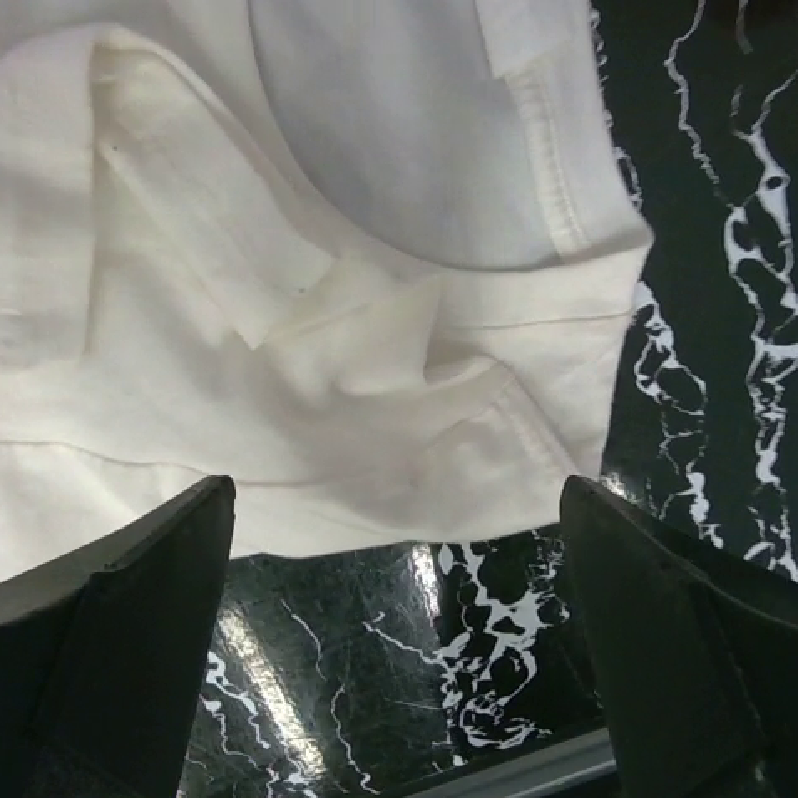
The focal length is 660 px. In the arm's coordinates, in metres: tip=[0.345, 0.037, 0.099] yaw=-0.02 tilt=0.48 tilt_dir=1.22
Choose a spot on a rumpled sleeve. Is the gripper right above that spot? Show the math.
Rumpled sleeve: at (414, 370)
Going straight down, the gripper lands at: (359, 372)
Offset right in the image ≈ 0.018 m
Offset up in the image ≈ -0.002 m
Image right, in the arm's axes = (cos(yaw), sin(yaw)) = (cos(-0.02), sin(-0.02)) = (1.000, -0.020)
Image up, in the arm's axes = (-sin(yaw), cos(yaw)) = (0.020, 1.000)
Move = offset right * image right + offset up * image up = 0.018 * (1.000, -0.020) + (-0.002) * (0.020, 1.000) = (0.018, -0.002) m
Goal = tip + move = (0.345, 0.037) + (0.018, -0.002) = (0.363, 0.035) m
Length of the move = sqrt(0.018^2 + (-0.002)^2) = 0.018 m
Lined up (within 0.02 m)? 0.018 < 0.02, so yes
